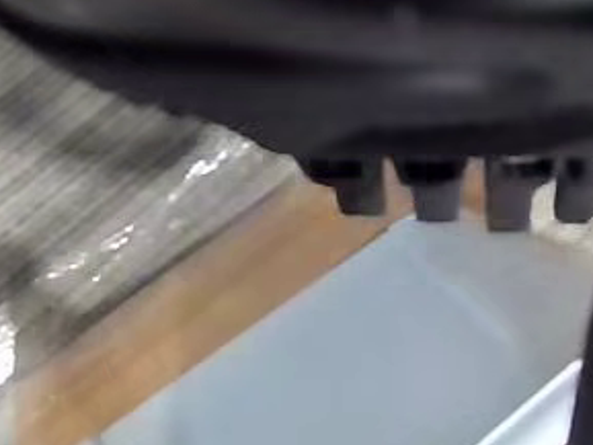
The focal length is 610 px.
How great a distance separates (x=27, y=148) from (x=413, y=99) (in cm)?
69.4

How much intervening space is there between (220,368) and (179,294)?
177 millimetres

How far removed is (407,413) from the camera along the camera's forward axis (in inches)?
14.48

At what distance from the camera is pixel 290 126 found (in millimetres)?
65

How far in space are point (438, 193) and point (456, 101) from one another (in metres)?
0.100

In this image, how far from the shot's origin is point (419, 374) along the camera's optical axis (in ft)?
1.259

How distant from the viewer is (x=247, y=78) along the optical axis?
56mm

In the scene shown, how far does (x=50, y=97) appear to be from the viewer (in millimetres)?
683

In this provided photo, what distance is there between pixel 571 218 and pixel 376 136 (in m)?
0.110

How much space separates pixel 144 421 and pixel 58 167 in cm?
29.4

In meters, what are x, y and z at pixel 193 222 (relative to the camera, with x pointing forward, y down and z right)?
(0.773, 0.002, -0.114)

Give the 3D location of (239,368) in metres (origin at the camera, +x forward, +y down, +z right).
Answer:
(0.517, 0.119, -0.045)

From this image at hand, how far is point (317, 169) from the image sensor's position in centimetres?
11.6

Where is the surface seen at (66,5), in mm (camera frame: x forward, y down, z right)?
(53, -16, -16)

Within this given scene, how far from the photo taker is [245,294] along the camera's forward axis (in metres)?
0.603

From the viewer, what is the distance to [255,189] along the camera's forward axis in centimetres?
76.0

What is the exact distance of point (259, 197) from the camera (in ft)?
2.482

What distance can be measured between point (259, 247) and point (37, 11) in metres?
0.608
